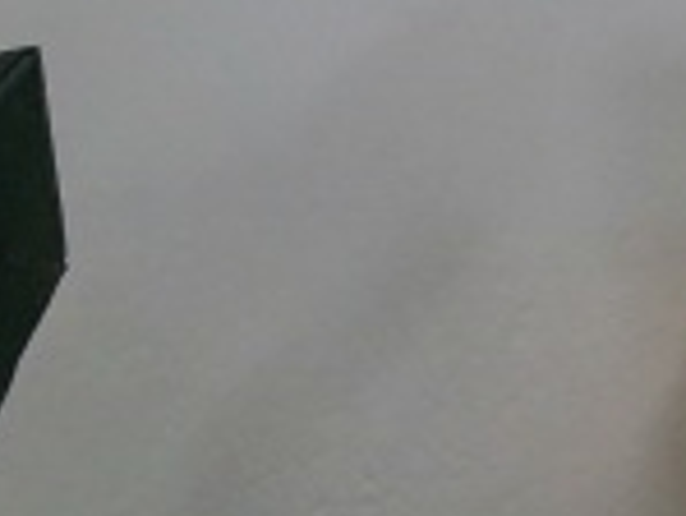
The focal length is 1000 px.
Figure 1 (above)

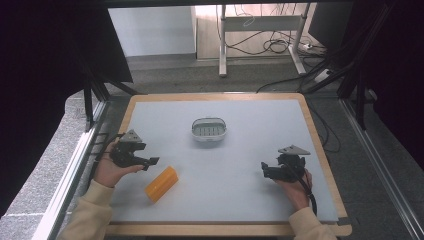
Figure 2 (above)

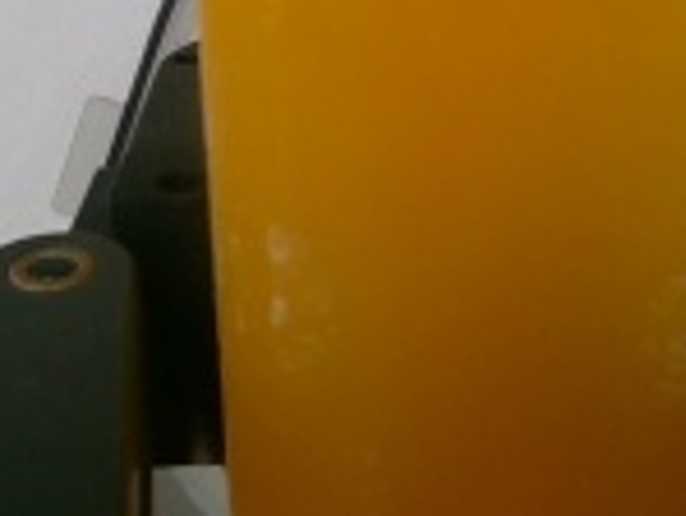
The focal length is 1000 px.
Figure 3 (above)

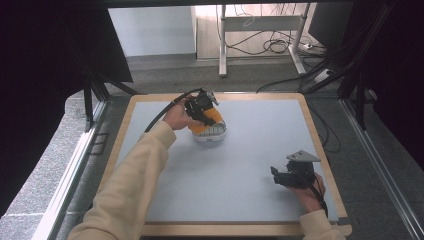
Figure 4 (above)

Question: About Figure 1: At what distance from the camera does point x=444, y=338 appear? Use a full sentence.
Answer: Seen from the camera, point x=444, y=338 lies at a depth of 0.183 m.

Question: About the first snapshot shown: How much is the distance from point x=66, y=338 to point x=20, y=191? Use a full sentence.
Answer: A straight line from point x=66, y=338 to point x=20, y=191 would be 0.089 m long.

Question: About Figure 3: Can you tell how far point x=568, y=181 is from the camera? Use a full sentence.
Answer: Point x=568, y=181 lies at roughly 0.069 m from the camera.

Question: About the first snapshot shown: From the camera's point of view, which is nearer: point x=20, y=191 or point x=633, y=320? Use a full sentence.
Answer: Of point x=20, y=191 and point x=633, y=320, the one in front from the camera's view is point x=20, y=191.

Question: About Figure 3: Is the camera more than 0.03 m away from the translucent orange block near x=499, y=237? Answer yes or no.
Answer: Yes.

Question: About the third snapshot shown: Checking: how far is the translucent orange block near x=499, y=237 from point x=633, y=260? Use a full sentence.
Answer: From the translucent orange block near x=499, y=237 to point x=633, y=260 it is 0.010 m.

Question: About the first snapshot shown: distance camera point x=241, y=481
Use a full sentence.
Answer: The distance from the camera to point x=241, y=481 is 0.176 m.

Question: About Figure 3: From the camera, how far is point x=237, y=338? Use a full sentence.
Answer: Point x=237, y=338 appears at a camera distance of 0.075 m.

